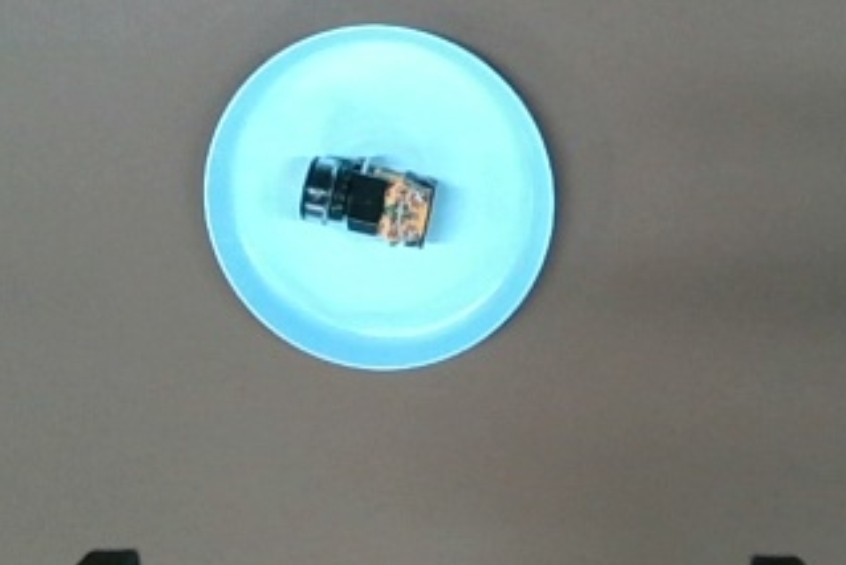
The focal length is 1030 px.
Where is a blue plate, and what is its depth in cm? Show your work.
Pixel: (391, 94)
Endpoints: (205, 198), (552, 198)
Span in pixels = 552 - 205 = 347 px
Physical span ~ 18.6 cm
Distance from the camera = focal length * physical span / span in pixels = 1030 * 18.6 / 347 = 55.2 cm
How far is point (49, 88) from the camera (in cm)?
55.5
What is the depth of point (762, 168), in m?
0.553
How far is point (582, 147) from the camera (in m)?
0.554
